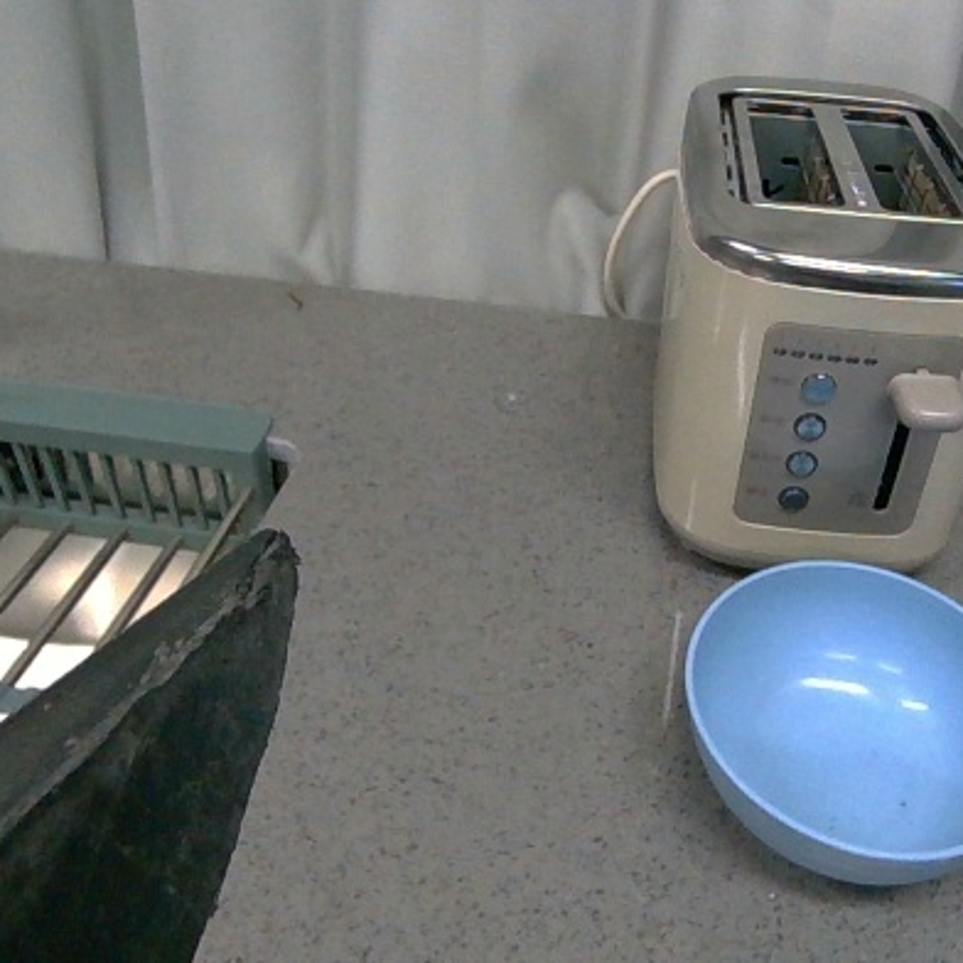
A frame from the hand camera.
Along the tool axis, the blue bowl @ (873, 735) sits beyond the tool tip by 206 millimeters.
Relative to my fingers, the blue bowl @ (873, 735) is on my right.
